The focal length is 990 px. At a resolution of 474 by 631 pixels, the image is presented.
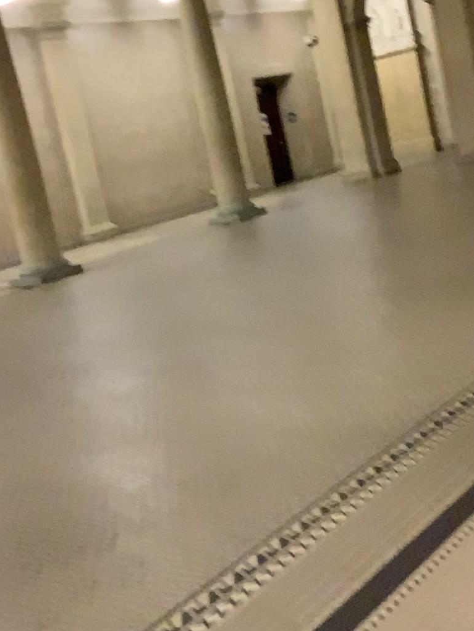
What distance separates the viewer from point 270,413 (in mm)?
4795

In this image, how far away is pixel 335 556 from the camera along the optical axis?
10.7 feet

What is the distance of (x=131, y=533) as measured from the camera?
3.80 m

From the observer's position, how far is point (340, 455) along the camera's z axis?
4.11 m

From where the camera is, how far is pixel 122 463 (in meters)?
4.60

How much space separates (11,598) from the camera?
11.4ft
